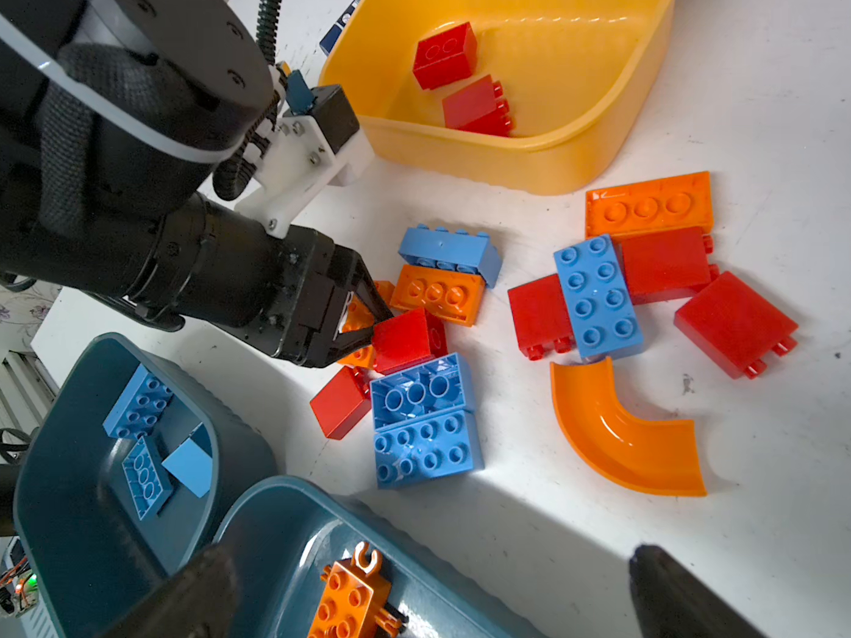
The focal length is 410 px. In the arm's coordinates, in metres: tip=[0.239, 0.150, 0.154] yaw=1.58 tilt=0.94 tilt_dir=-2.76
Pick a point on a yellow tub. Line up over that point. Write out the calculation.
Yellow tub: at (572, 31)
Where the gripper would land: (548, 530)
Gap right in the picture ≈ 0.056 m
Gap up in the picture ≈ 0.321 m
Picture right, in the arm's axes = (cos(yaw), sin(yaw)) = (cos(1.58), sin(1.58)) = (-0.009, 1.000)
Picture up, in the arm's axes = (-sin(yaw), cos(yaw)) = (-1.000, -0.009)
Move = gap right × picture right + gap up × picture up = 0.056 × (-0.009, 1.000) + 0.321 × (-1.000, -0.009) = (-0.322, 0.053) m
New position = tip + move = (0.239, 0.150) + (-0.322, 0.053) = (-0.083, 0.203) m
Length of the move = √((-0.322)² + 0.053²) = 0.326 m
Lined up to begin with (within 0.02 m)? 0.326 ≥ 0.02, so no
